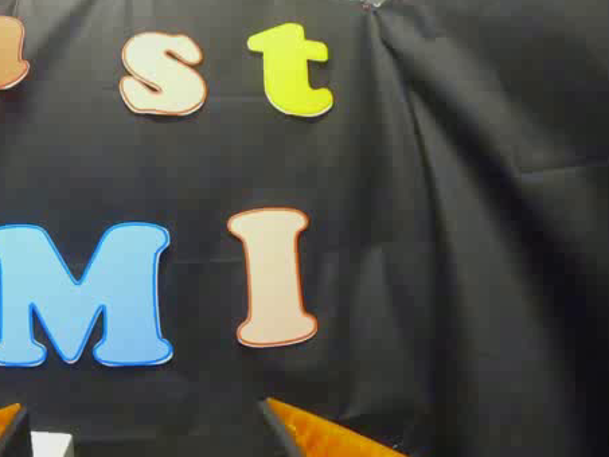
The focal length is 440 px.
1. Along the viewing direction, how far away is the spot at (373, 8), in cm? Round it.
108 cm
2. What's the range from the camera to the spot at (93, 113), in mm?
759 mm
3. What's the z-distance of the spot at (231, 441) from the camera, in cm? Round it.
77 cm
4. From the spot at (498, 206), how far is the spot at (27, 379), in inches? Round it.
39 in
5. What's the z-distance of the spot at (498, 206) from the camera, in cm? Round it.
82 cm
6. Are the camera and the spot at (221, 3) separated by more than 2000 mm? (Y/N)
N
